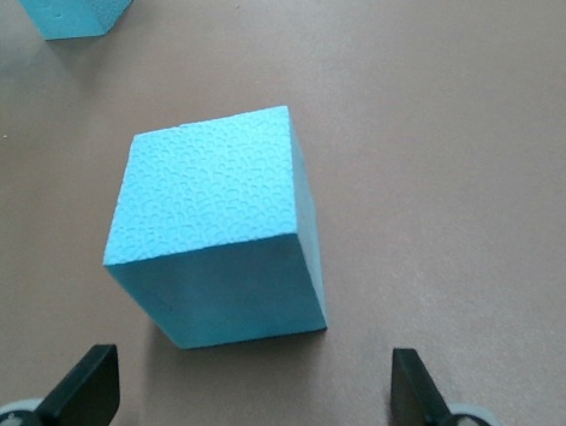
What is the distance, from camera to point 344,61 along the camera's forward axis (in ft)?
0.929

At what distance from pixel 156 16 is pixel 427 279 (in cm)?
30.7

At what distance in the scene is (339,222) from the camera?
212mm

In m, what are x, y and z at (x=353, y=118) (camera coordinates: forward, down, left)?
(0.251, -0.052, -0.039)

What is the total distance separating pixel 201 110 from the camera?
0.283 metres

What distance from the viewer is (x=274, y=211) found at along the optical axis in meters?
0.142

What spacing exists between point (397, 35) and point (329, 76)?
0.054 metres

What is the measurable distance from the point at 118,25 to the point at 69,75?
64 mm

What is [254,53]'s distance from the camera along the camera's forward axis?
309 mm

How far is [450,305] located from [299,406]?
0.068m

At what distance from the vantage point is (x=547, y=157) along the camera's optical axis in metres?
0.210

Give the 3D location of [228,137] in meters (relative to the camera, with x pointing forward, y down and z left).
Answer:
(0.167, -0.027, 0.020)

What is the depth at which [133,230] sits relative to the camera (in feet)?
0.490

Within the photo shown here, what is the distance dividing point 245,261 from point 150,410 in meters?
0.078

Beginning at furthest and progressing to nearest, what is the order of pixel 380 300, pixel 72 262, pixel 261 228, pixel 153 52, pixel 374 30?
pixel 153 52 → pixel 374 30 → pixel 72 262 → pixel 380 300 → pixel 261 228

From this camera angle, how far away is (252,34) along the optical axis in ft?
1.062

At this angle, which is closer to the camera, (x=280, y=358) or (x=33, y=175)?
(x=280, y=358)

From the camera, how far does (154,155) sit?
170 mm

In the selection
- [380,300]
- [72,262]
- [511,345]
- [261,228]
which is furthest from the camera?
[72,262]

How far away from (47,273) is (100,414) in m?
0.114

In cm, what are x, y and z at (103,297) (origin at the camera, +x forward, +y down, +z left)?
(21.5, 3.8, 8.2)

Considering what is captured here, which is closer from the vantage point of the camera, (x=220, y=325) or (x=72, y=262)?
(x=220, y=325)

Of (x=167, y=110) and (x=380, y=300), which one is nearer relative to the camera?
(x=380, y=300)
